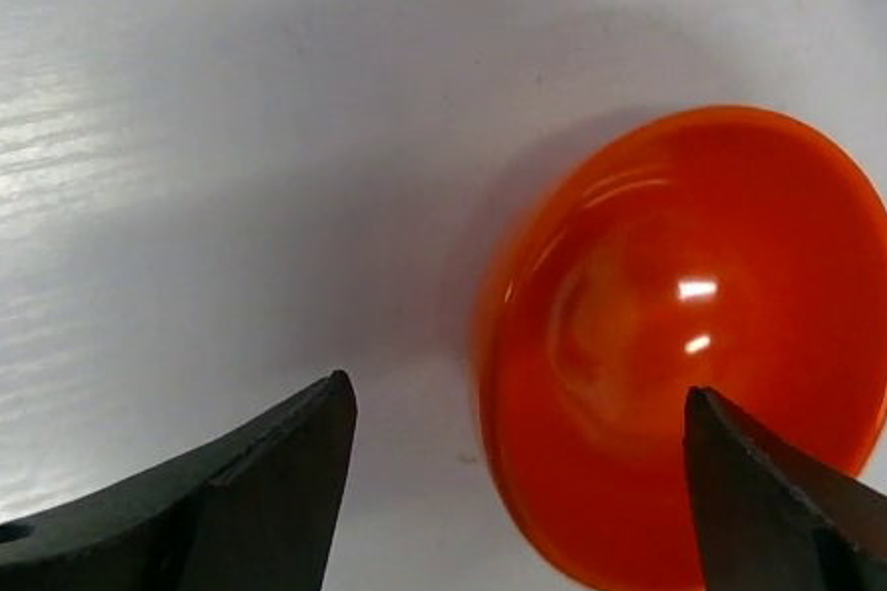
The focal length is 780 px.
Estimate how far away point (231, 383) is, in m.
0.18
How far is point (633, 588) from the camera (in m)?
0.17
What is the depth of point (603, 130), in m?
0.21
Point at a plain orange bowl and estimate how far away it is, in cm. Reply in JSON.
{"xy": [710, 273], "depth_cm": 20.4}
